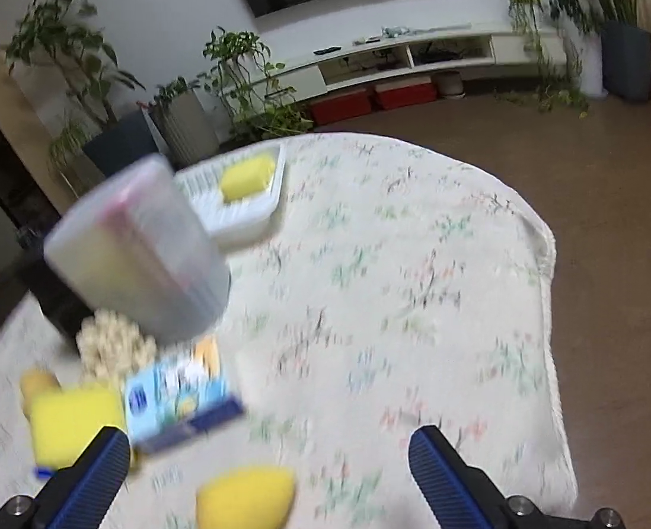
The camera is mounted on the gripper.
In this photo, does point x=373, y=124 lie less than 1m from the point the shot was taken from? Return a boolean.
False
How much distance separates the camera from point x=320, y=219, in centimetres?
Point x=320, y=219 sits about 34.0cm away.
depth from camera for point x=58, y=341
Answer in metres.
Approximately 0.324m.
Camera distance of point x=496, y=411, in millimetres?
It's 160mm away.
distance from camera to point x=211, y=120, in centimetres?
Estimated at 198.0cm.
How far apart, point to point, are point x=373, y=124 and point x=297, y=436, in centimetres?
Roughly 187.0cm in a straight line.
